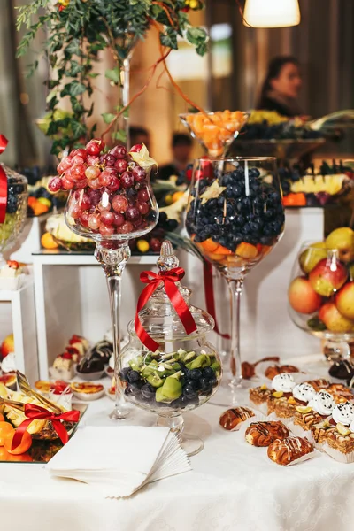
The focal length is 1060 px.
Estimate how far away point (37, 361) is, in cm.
198.2
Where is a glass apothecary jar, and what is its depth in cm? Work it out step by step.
Position in the image: (171, 359)
Edges: (164, 242), (188, 453)
Size in the image = sqrt((188 - 164)^2 + (453 - 242)^2) = 212 px
Actual size ≈ 32.0 cm
Depth = focal length * actual size / size in the image = 1060 * 32.0 / 212 = 160.0 cm
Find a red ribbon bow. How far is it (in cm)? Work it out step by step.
Position in the image: (173, 297)
Edges: (154, 351), (167, 271)
Size in the image = sqrt((167 - 154)^2 + (351 - 271)^2) = 81 px
Actual size ≈ 12.4 cm
Depth = focal length * actual size / size in the image = 1060 * 12.4 / 81 = 162.3 cm
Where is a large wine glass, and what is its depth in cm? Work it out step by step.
Position in the image: (110, 217)
Edges: (99, 140), (123, 416)
Size in the image = sqrt((123 - 99)^2 + (416 - 140)^2) = 277 px
Actual size ≈ 43.2 cm
Depth = focal length * actual size / size in the image = 1060 * 43.2 / 277 = 165.3 cm
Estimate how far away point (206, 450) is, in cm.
166.6
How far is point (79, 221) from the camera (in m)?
1.676
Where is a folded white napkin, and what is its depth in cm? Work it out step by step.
Position in the image: (119, 457)
Edges: (47, 465), (185, 454)
Size in the image = sqrt((185 - 47)^2 + (465 - 454)^2) = 138 px
Actual size ≈ 20.3 cm
Depth = focal length * actual size / size in the image = 1060 * 20.3 / 138 = 155.9 cm
